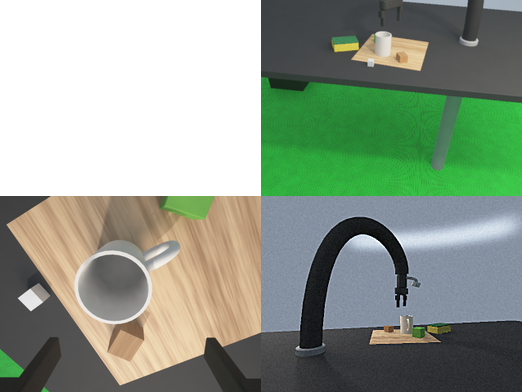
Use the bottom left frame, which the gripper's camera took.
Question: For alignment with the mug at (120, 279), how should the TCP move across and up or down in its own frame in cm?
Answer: left 1.6, up 1.0

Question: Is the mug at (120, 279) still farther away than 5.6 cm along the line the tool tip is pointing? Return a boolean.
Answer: true

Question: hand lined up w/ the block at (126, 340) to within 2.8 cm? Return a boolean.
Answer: false

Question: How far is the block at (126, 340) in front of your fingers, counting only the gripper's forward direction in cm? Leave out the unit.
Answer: 10.6

